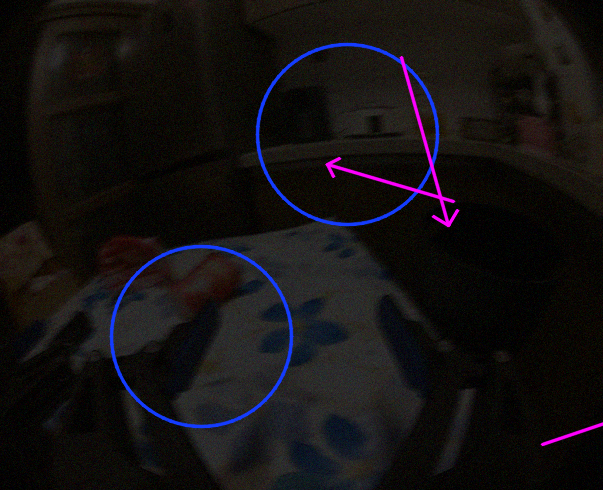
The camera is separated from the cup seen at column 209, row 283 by 26.1 centimeters.
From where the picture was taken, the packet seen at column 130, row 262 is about 32.8 centimeters away.
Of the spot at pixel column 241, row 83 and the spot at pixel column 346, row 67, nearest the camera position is the spot at pixel column 241, row 83.
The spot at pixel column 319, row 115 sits 103.1 centimeters from the camera.
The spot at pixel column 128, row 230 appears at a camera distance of 111.2 centimeters.
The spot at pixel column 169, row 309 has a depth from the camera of 28.6 centimeters.
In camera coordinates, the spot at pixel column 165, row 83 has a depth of 69.8 centimeters.
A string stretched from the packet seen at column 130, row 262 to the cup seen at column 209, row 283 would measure 20.4 centimeters.
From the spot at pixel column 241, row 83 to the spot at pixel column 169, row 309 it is 100.0 centimeters.
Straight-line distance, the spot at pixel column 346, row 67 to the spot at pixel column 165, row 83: 96.4 centimeters.
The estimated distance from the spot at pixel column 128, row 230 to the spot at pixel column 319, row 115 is 127.1 centimeters.
